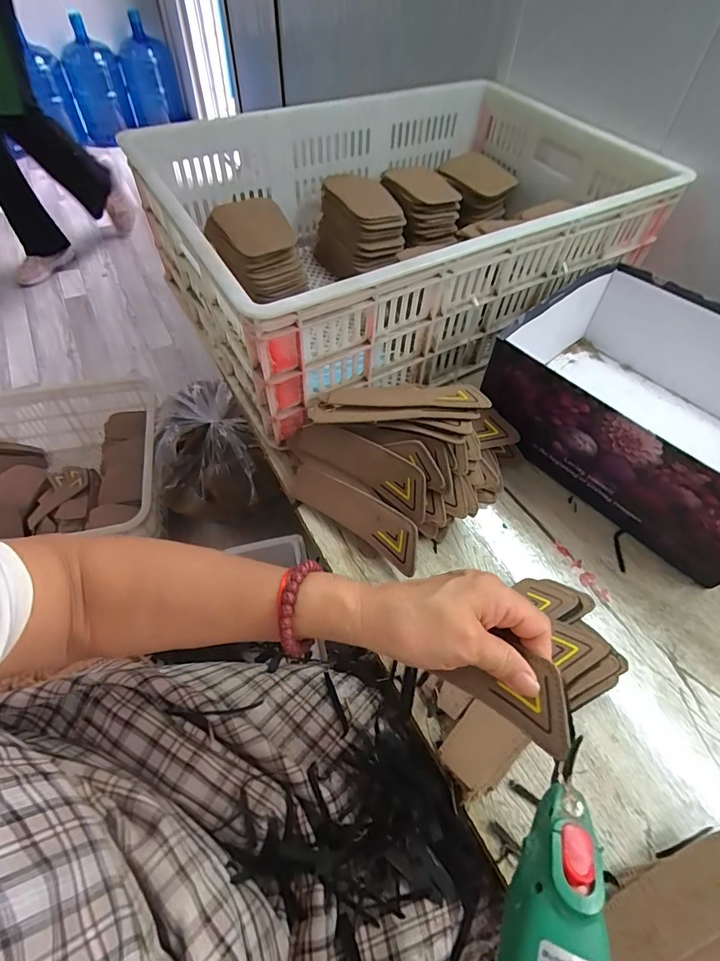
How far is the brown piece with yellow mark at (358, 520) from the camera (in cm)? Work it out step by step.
Opposite edges: (294, 468), (416, 553)
True size ≈ 14.7 cm
Apparent size = √((416 − 294)² + (553 − 468)²) = 149 px
Focal length ≈ 450 px
Distance from the camera = focal length × true size ÷ apparent size = 450 × 14.7 ÷ 149 = 44.4 cm
